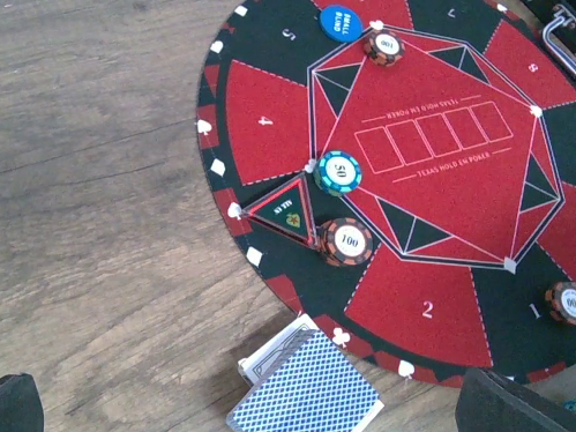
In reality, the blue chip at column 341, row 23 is 4.9 centimeters wide.
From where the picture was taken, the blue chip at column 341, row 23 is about 48.1 centimeters away.
